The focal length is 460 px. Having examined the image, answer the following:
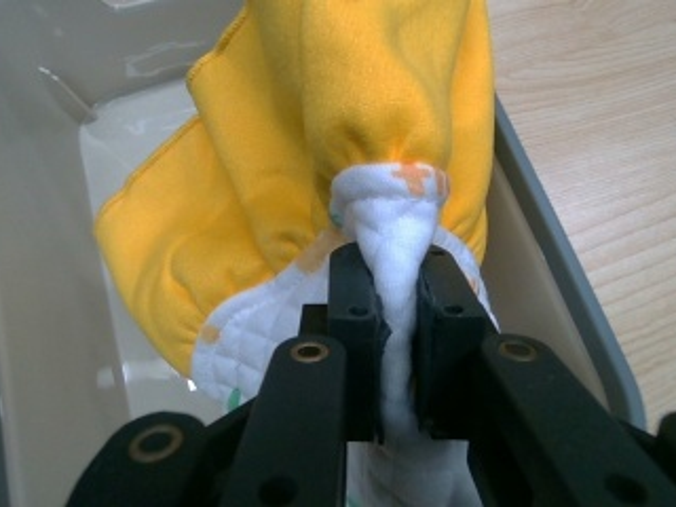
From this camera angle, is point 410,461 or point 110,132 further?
point 110,132

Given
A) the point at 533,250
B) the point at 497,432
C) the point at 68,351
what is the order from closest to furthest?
the point at 497,432, the point at 533,250, the point at 68,351

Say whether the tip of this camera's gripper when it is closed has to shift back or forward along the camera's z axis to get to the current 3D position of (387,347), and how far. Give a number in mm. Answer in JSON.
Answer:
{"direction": "back", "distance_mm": 27}

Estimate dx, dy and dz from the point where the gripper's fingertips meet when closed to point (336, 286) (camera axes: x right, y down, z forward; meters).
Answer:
(-0.010, -0.001, -0.027)

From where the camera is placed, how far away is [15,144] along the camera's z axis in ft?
0.66

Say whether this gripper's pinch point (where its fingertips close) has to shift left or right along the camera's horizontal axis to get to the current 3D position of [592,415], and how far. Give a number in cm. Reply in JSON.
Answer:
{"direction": "right", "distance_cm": 2.2}

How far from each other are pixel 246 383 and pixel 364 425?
0.07 metres

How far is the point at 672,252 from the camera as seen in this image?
23.9 cm

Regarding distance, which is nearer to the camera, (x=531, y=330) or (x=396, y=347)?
(x=396, y=347)

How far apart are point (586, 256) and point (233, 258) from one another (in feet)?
0.61

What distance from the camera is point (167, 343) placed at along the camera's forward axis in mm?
167

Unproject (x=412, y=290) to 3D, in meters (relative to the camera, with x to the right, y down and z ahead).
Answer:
(0.015, 0.007, 0.090)

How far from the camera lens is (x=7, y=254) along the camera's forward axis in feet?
0.57

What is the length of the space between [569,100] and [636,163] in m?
0.05

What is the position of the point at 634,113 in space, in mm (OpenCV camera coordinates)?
(172, -81, 262)

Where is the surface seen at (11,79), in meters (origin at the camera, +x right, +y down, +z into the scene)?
(-0.149, -0.080, 0.208)

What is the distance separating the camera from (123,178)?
252mm

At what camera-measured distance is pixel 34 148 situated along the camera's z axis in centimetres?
21.4

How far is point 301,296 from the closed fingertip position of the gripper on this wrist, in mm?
20

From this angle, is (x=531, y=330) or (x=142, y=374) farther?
(x=142, y=374)

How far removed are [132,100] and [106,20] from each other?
50mm

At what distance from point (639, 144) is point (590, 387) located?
0.575 feet

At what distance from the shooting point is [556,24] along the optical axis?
11.05 inches

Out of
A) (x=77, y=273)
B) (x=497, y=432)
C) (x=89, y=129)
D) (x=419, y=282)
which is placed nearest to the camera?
(x=497, y=432)

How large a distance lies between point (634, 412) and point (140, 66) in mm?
273

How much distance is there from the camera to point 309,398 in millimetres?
63

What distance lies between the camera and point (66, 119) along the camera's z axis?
0.817 feet
